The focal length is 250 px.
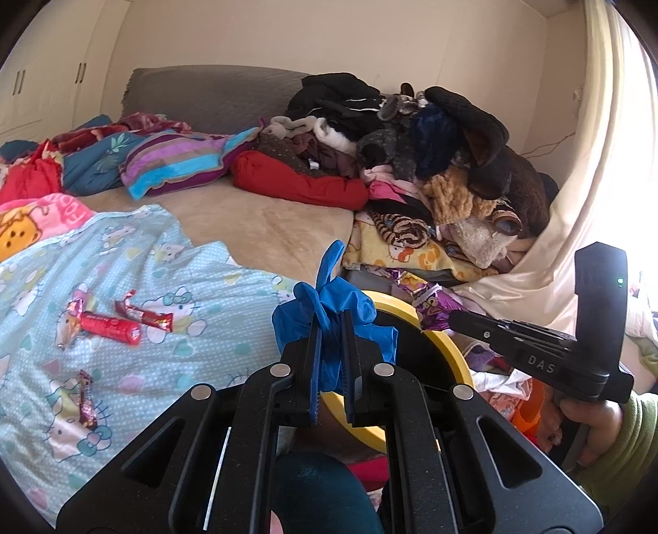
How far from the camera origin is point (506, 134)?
662 mm

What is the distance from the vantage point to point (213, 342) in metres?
0.29

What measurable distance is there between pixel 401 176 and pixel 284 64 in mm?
1307

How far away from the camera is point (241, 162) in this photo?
80.8cm

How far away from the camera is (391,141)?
85.7 cm

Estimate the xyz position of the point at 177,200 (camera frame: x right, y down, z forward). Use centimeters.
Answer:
(-45.7, -20.0, 65.0)

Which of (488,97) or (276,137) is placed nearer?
(276,137)

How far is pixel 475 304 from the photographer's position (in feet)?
2.38

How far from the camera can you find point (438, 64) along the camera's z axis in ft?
3.91

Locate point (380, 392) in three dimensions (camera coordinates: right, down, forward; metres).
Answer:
(0.016, 0.040, 0.074)

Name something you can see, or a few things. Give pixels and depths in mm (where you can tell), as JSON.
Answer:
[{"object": "crumpled blue glove", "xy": [329, 299], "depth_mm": 127}, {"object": "curtain", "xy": [597, 163]}, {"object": "yellow-rimmed bin", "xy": [449, 349], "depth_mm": 388}, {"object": "red cushion", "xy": [299, 184], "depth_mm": 857}, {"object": "purple wrapper", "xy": [423, 294], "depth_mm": 217}, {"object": "light blue cartoon blanket", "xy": [48, 296]}]

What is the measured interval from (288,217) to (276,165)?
0.24 m

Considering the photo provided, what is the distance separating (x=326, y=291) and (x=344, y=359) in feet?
0.16

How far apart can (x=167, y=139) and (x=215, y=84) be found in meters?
1.01

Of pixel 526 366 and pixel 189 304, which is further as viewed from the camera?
pixel 189 304

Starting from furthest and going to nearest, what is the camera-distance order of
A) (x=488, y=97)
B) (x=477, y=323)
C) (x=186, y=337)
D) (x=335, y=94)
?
(x=488, y=97), (x=335, y=94), (x=186, y=337), (x=477, y=323)

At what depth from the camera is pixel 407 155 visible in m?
0.84

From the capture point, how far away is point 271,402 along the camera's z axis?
66 mm
